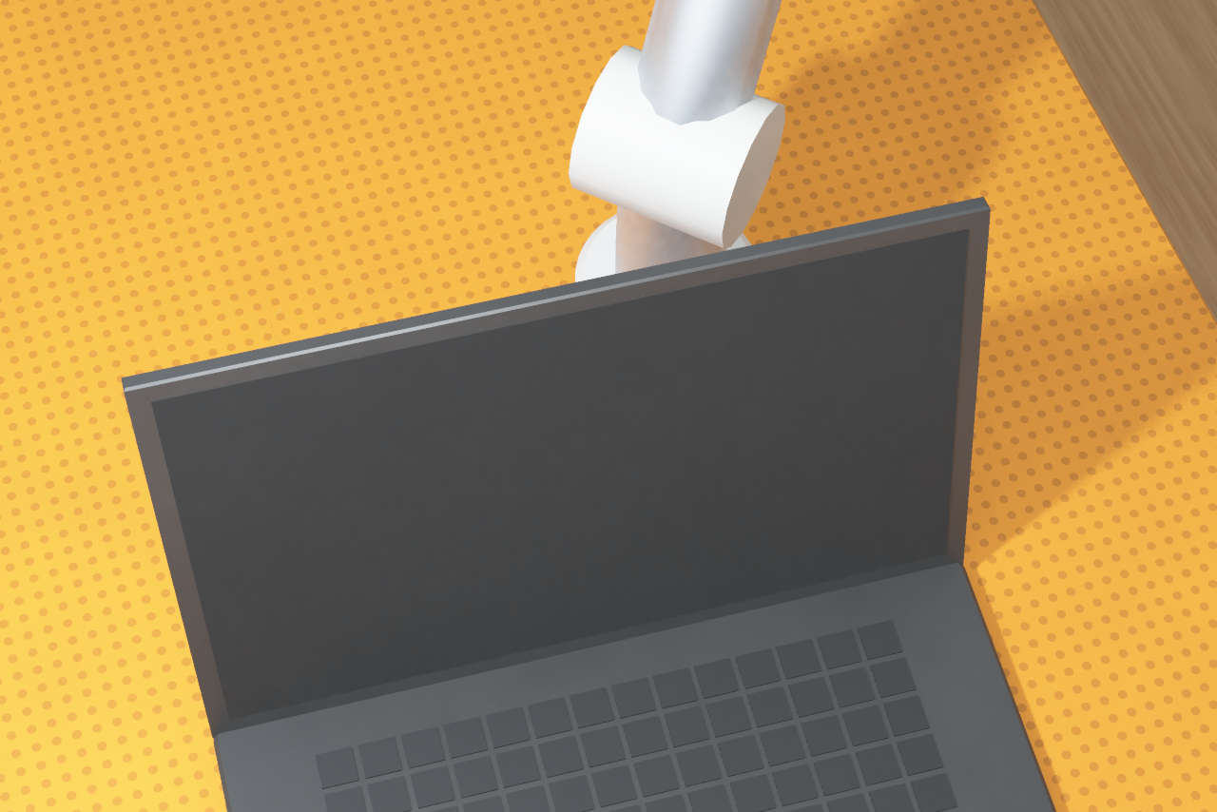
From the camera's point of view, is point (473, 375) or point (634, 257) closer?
point (473, 375)

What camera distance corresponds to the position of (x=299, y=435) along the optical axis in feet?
3.269

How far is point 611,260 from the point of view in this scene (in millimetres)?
1212

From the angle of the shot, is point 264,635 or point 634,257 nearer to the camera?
point 264,635

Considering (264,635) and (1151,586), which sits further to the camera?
(1151,586)

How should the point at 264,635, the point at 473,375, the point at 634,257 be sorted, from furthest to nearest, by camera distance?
the point at 634,257, the point at 264,635, the point at 473,375

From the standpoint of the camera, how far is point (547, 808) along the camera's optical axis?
1091 mm

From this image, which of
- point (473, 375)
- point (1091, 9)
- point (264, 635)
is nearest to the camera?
point (473, 375)

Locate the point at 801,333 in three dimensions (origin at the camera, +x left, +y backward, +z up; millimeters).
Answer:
(-78, -1029, 29)

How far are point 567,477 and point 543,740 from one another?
0.130 m

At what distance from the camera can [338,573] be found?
1.057 m

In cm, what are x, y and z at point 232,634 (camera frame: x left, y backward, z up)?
(15.8, -106.6, -9.6)

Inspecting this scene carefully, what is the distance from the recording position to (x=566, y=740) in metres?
1.108

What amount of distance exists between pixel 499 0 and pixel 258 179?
0.167 meters

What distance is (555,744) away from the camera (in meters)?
1.107

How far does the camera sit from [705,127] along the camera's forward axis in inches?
42.77

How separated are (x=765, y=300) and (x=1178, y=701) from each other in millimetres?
288

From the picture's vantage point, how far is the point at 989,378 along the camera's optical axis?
4.009 feet

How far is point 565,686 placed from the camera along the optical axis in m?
1.122

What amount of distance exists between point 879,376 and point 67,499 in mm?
388

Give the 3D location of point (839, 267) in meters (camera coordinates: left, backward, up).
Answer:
(-0.092, -1.009, 0.055)

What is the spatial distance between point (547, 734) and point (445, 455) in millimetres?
154

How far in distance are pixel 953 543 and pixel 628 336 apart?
0.732 feet
